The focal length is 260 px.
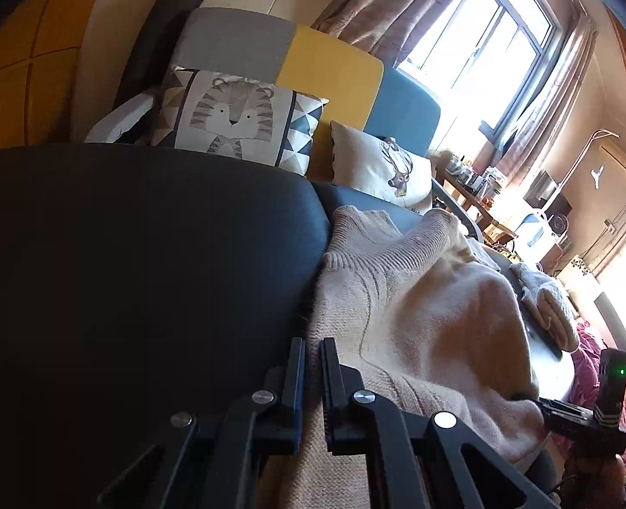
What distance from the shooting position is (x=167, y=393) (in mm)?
143

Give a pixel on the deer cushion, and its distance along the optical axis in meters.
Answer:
(384, 170), 0.886 meters

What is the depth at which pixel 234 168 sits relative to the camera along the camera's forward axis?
0.388 meters

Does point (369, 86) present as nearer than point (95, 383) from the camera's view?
No

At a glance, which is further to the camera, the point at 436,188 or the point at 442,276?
the point at 436,188

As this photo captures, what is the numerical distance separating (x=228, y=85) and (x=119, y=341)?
76.4 cm

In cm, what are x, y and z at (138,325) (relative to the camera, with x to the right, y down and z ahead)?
(-13.5, 5.3, 16.7)

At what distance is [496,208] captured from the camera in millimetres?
1427

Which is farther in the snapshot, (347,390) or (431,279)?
(431,279)

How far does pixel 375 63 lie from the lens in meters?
0.827

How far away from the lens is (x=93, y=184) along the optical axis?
0.797 feet

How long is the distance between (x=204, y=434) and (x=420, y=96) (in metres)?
1.282

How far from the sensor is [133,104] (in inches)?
19.83

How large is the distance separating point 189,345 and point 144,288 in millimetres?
67

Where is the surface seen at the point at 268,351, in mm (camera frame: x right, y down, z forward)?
(-36, 78, 203)

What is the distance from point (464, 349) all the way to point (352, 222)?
18.9 centimetres

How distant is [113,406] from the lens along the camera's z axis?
0.383 ft

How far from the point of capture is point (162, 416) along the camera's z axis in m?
0.130
